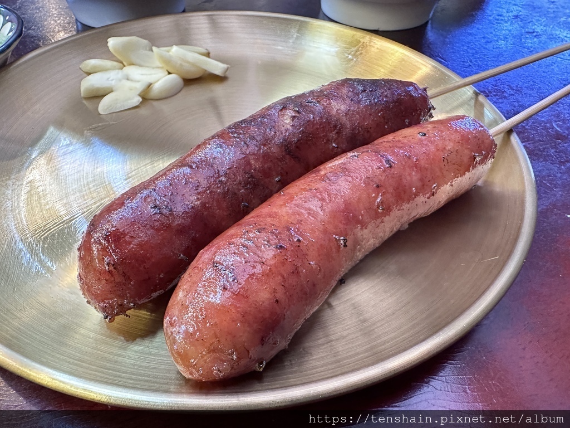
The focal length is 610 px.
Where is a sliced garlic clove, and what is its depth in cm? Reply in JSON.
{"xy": [200, 61], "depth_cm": 26.4}
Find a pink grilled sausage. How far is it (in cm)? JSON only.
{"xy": [229, 184], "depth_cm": 18.9}
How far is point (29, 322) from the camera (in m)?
0.17
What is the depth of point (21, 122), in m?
0.24
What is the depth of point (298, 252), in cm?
16.8
